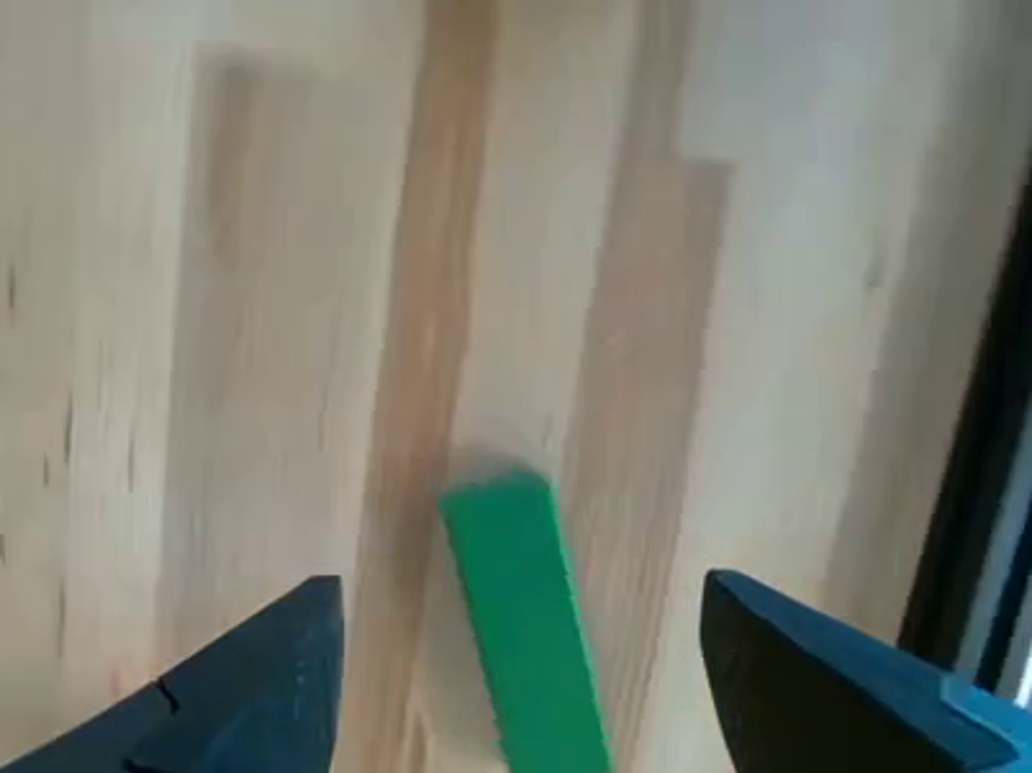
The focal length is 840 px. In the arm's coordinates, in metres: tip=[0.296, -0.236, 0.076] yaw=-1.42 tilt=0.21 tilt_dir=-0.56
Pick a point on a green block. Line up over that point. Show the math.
Green block: at (507, 543)
Where the gripper would land: (446, 464)
Error right in the image ≈ 0.013 m
Error up in the image ≈ -0.016 m
Image right, in the arm's axes = (cos(yaw), sin(yaw)) = (cos(-1.42), sin(-1.42)) = (0.150, -0.989)
Image up, in the arm's axes = (-sin(yaw), cos(yaw)) = (0.989, 0.150)
Move = error right × image right + error up × image up = 0.013 × (0.150, -0.989) + (-0.016) × (0.989, 0.150) = (-0.014, -0.015) m
Target = tip + move = (0.296, -0.236) + (-0.014, -0.015) = (0.282, -0.251) m
Length of the move = √((-0.014)² + (-0.015)²) = 0.021 m
Lined up to begin with (within 0.02 m)? 0.021 ≥ 0.02, so no
